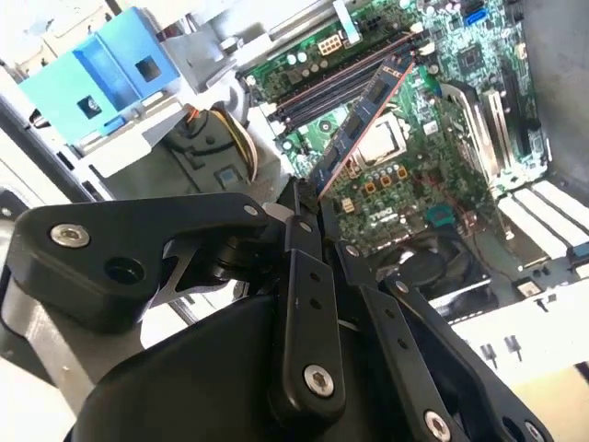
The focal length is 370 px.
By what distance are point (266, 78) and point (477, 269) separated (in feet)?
0.83

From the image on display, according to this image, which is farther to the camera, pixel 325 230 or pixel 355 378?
pixel 325 230

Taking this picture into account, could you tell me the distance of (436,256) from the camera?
1.115 feet

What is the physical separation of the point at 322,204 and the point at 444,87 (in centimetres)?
23.8

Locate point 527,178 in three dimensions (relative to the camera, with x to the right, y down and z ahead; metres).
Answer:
(0.258, -0.046, 0.398)

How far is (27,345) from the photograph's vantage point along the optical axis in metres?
0.07

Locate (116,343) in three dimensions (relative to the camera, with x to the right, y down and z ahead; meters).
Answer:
(-0.032, 0.022, 0.066)

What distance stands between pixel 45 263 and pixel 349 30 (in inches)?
12.22

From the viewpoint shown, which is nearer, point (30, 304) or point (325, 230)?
point (30, 304)

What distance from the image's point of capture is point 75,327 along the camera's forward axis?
0.212 feet

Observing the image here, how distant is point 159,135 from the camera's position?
9.80 inches

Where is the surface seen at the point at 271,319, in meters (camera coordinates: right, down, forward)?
(-0.005, 0.022, 0.081)

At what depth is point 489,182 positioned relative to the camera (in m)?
0.32

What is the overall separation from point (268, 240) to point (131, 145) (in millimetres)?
160

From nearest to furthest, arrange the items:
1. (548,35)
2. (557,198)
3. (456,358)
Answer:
(456,358) → (548,35) → (557,198)

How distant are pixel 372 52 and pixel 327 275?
0.29 meters

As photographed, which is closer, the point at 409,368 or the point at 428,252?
the point at 409,368

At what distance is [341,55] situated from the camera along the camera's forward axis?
0.33 metres

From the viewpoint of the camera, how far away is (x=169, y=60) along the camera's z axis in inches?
7.79

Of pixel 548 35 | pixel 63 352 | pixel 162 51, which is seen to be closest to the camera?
pixel 63 352

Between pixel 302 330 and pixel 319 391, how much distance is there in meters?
0.01

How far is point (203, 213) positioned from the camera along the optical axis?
9.6cm

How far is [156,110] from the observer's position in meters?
0.21
